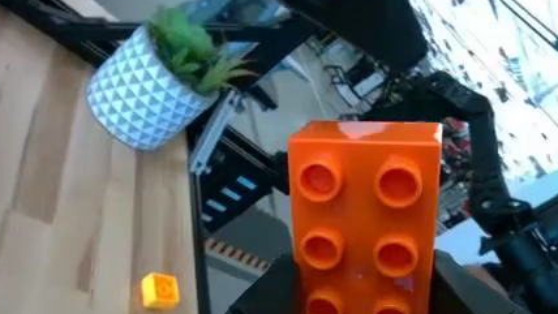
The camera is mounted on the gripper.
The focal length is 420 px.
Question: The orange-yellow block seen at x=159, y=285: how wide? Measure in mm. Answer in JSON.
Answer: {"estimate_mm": 36}

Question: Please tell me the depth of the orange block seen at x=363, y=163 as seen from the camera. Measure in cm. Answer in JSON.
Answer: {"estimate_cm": 8.6}

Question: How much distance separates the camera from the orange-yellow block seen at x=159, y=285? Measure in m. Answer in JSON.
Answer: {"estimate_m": 0.452}

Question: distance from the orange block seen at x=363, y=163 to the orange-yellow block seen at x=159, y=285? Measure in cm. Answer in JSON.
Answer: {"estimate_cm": 42.1}

